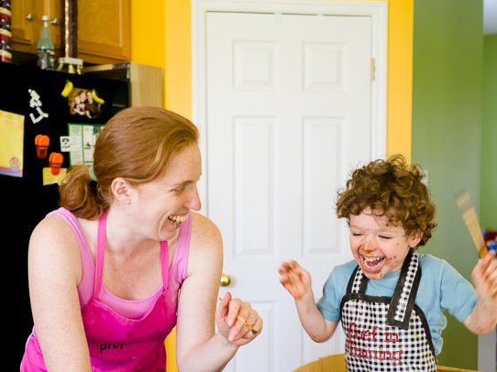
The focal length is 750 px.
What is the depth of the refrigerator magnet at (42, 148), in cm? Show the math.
Edges: (41, 134), (41, 158)
True span ~ 9.9 cm
Span in pixels = 158 - 134 = 24 px
Distance from the camera = focal length * true span / span in pixels = 750 * 9.9 / 24 = 309.4 cm
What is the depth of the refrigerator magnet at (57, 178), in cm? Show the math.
Edges: (42, 173), (67, 173)
True span ~ 10.2 cm
Span in pixels = 67 - 42 = 25 px
Distance from the camera = focal length * true span / span in pixels = 750 * 10.2 / 25 = 306.0 cm
